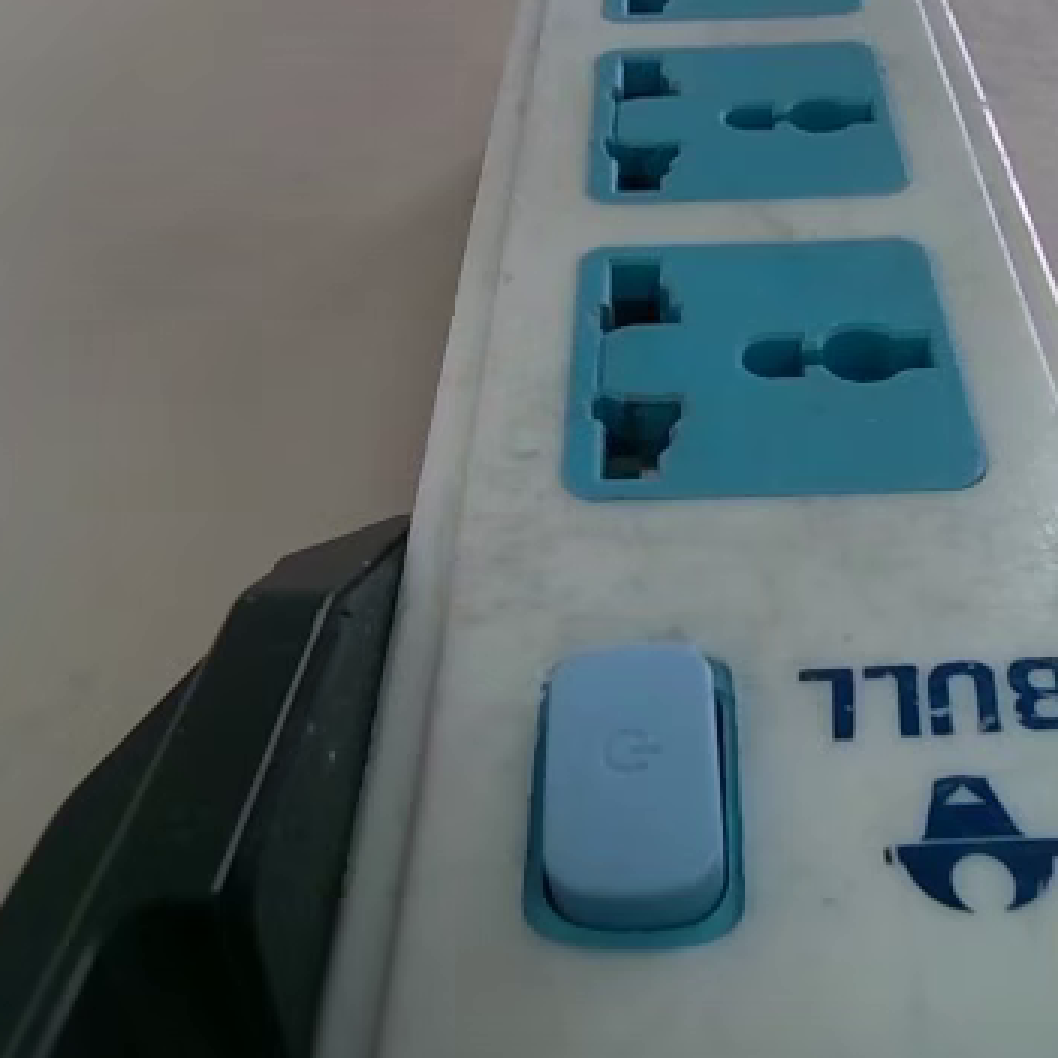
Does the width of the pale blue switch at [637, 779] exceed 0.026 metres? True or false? false
